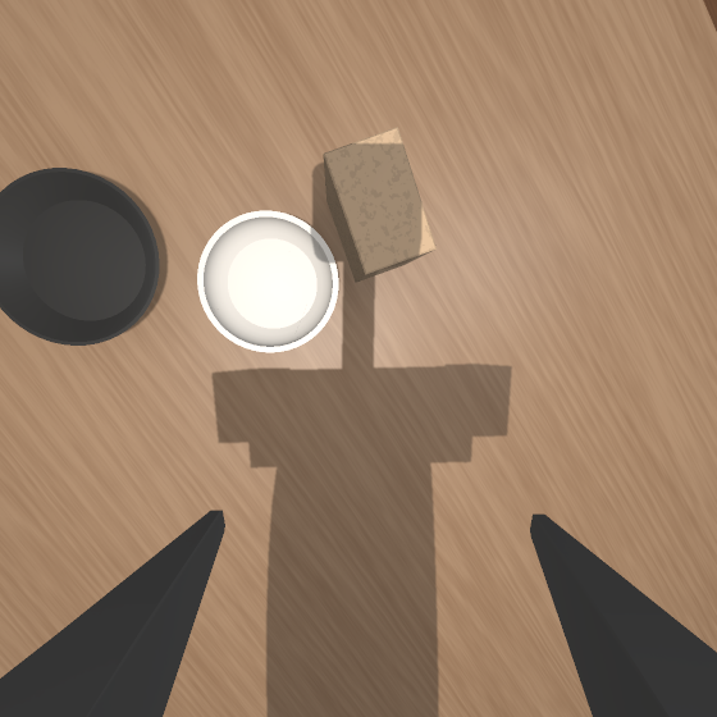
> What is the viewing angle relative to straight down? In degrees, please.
about 9°
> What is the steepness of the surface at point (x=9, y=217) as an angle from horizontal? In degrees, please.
about 50°
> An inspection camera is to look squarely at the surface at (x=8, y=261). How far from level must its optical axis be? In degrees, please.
about 40°
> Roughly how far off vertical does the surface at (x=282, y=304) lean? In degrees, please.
about 90°
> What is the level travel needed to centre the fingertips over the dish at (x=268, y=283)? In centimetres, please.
about 9.3 cm
